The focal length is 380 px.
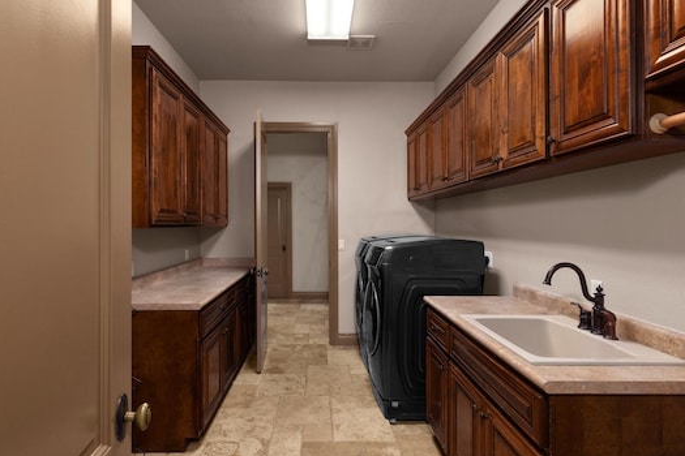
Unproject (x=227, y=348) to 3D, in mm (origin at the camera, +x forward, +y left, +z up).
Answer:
(2952, 897, -934)

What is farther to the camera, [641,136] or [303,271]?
[303,271]

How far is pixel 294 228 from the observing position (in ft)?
21.9

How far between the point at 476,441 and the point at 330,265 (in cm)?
254

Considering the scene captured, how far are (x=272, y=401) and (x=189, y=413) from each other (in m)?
0.78

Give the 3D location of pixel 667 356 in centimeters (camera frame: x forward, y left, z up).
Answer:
(142, -116, -46)

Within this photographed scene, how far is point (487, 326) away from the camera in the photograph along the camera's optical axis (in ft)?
6.33

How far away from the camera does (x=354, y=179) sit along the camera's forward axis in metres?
4.18

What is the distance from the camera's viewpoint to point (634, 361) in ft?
4.41

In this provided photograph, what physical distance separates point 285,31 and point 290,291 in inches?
179

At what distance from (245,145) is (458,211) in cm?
235

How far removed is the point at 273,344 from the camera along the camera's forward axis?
426 cm

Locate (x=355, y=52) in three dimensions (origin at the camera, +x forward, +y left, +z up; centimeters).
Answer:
(343, -12, 161)

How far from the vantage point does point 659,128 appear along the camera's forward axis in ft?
3.92

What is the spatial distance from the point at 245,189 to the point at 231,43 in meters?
1.53

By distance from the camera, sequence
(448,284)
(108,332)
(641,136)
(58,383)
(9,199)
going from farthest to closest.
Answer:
(448,284)
(641,136)
(108,332)
(58,383)
(9,199)

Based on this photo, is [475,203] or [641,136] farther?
[475,203]

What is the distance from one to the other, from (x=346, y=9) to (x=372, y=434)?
115 inches

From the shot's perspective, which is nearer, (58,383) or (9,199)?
(9,199)

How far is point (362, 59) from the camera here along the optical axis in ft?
11.7

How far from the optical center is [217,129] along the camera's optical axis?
3.62 metres

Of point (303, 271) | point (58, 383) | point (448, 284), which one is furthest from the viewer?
point (303, 271)

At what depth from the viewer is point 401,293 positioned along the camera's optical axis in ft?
8.77
